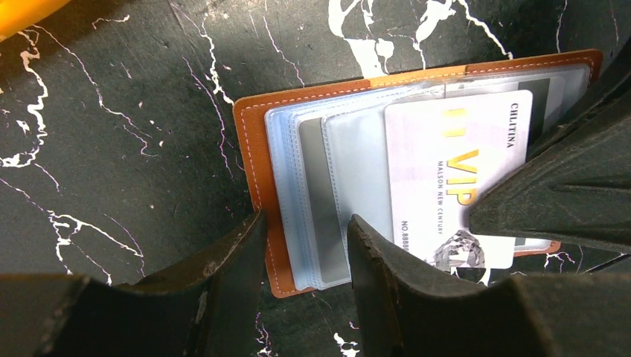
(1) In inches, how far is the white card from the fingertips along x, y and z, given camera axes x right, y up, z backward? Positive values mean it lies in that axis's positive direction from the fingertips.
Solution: [2.5, 1.4, 0.6]
